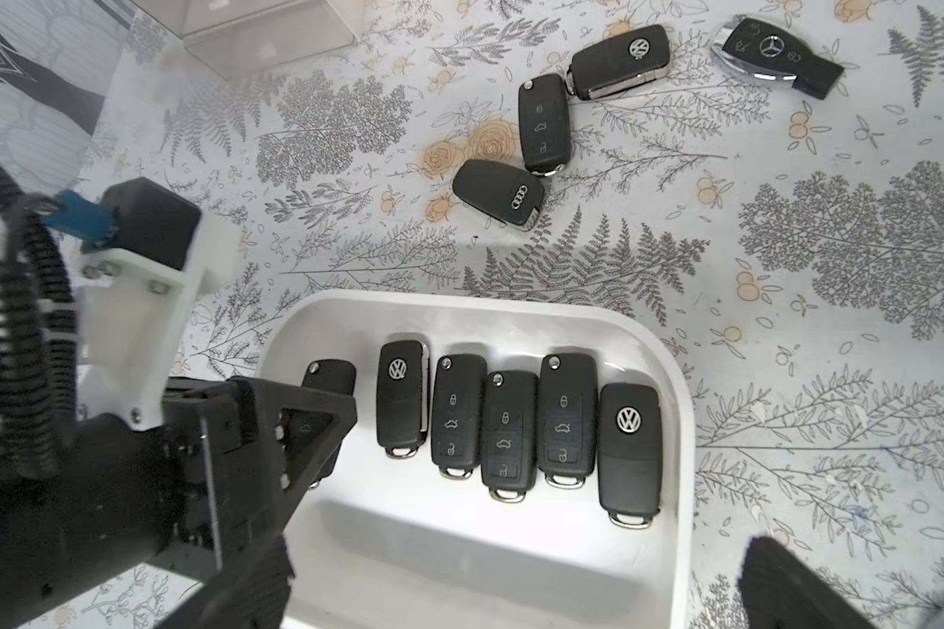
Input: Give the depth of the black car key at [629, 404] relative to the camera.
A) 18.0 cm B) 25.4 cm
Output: B) 25.4 cm
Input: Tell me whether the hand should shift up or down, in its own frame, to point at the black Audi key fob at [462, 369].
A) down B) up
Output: A) down
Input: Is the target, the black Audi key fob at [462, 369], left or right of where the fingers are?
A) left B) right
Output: A) left
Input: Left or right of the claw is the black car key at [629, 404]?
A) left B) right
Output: B) right
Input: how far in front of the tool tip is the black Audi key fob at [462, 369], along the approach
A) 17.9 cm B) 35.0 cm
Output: A) 17.9 cm
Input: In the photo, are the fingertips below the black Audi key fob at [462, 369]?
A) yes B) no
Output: A) yes
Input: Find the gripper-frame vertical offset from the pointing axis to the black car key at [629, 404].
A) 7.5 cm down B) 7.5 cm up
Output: A) 7.5 cm down
